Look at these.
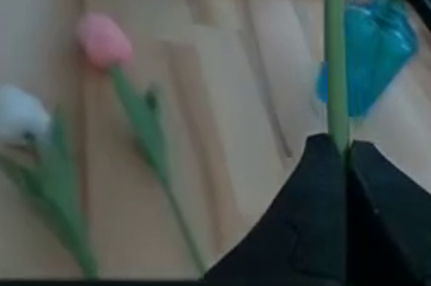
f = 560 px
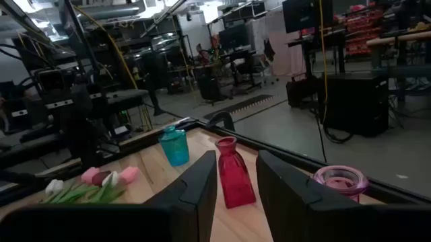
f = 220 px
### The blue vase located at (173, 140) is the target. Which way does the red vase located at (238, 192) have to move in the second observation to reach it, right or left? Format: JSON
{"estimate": "left"}

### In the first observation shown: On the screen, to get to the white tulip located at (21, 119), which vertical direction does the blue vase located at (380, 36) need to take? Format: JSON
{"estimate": "down"}

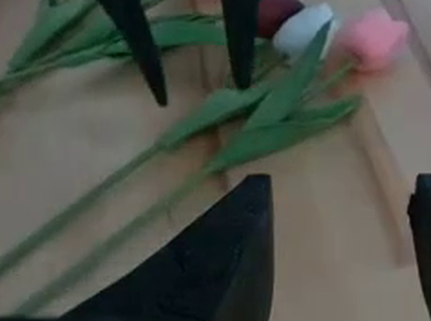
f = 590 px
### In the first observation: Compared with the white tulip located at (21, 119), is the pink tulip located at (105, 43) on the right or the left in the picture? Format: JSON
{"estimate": "right"}

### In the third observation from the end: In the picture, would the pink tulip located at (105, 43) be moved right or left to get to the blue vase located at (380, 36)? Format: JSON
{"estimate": "right"}

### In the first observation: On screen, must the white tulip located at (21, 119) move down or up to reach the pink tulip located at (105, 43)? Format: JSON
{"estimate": "up"}

